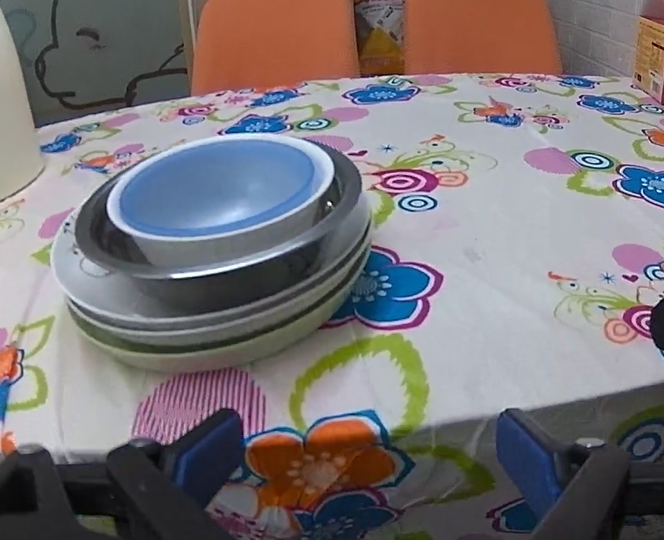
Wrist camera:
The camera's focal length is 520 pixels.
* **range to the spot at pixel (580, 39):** 117.3 centimeters
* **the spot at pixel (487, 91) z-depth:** 60.7 centimeters
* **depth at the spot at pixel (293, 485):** 21.2 centimeters
